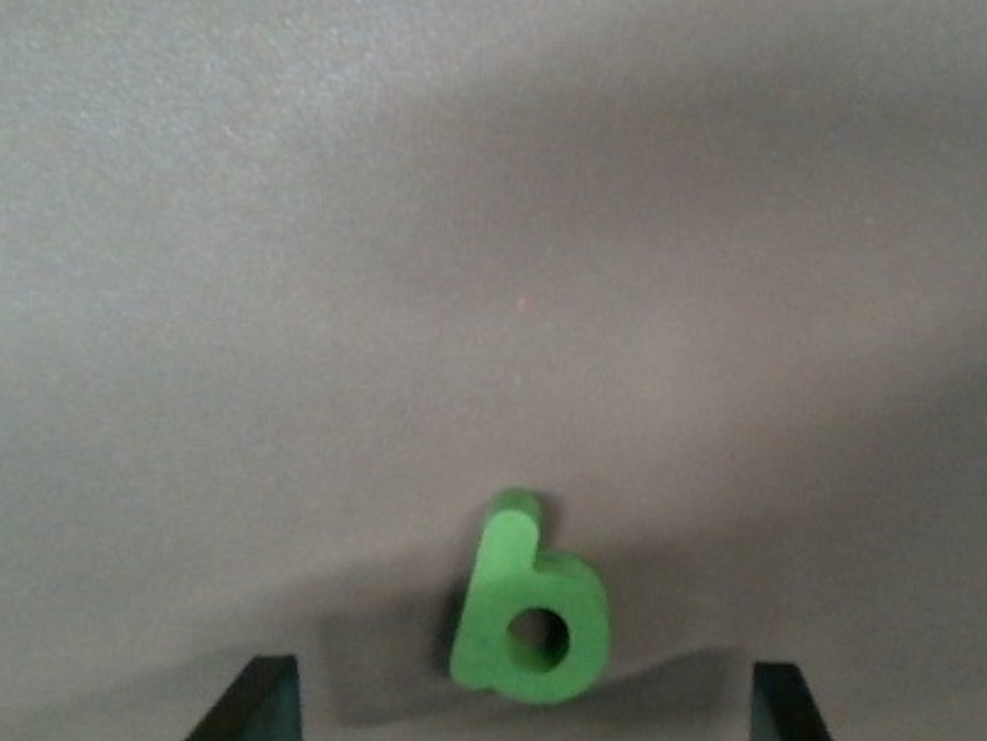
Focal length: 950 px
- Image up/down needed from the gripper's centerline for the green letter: up
